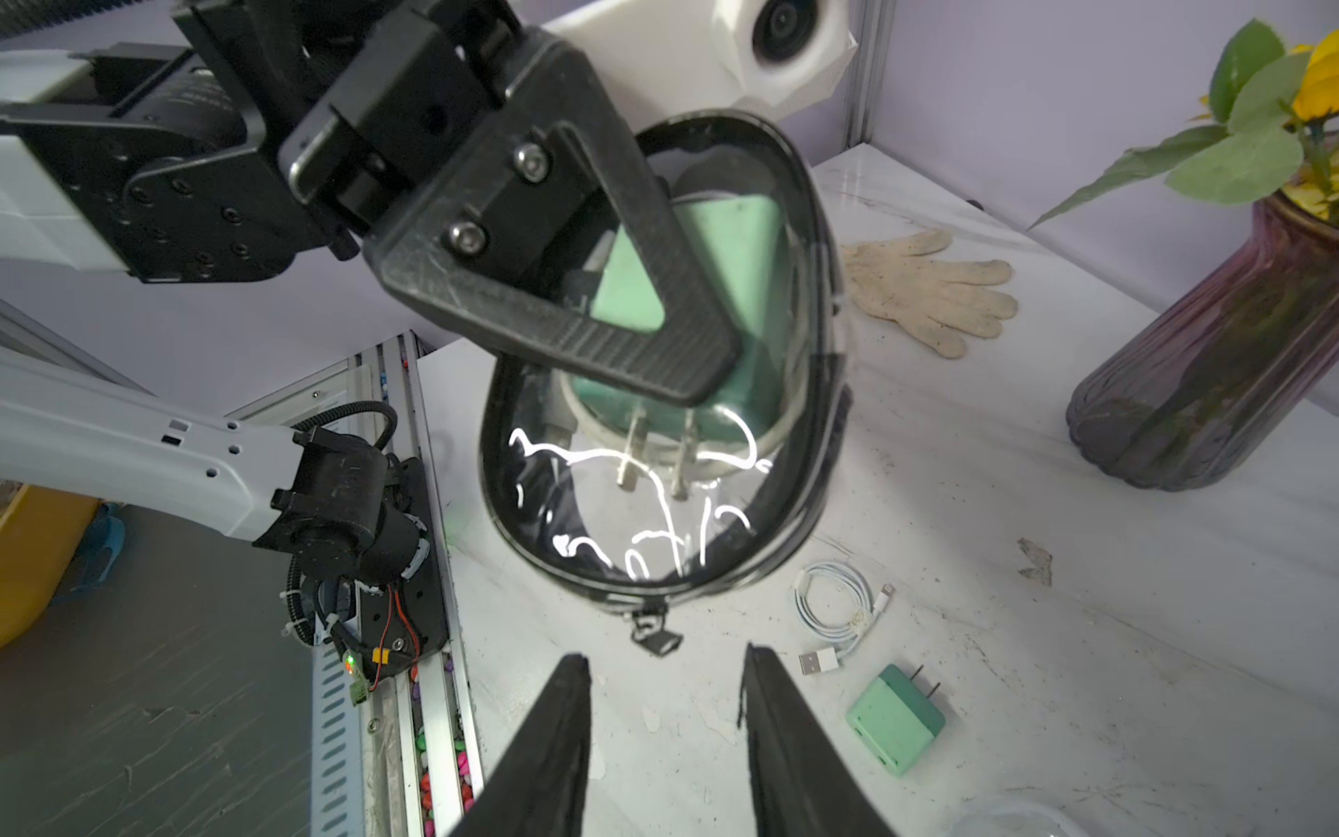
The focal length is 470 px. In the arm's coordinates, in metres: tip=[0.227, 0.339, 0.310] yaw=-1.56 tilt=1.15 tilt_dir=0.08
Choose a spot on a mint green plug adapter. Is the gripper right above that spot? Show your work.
Mint green plug adapter: at (895, 719)
Where the gripper would land: (727, 776)
Error right in the image ≈ 0.109 m
Error up in the image ≈ 0.025 m
Image right, in the arm's axes = (cos(yaw), sin(yaw)) = (cos(-1.56), sin(-1.56)) = (0.011, -1.000)
Image up, in the arm's axes = (-sin(yaw), cos(yaw)) = (1.000, 0.011)
Move = error right × image right + error up × image up = 0.109 × (0.011, -1.000) + 0.025 × (1.000, 0.011) = (0.026, -0.109) m
Goal = tip + move = (0.227, 0.339) + (0.026, -0.109) = (0.253, 0.230) m
Length of the move = √(0.026² + (-0.109)²) = 0.112 m
Lined up (within 0.02 m)? 0.112 ≥ 0.02, so no
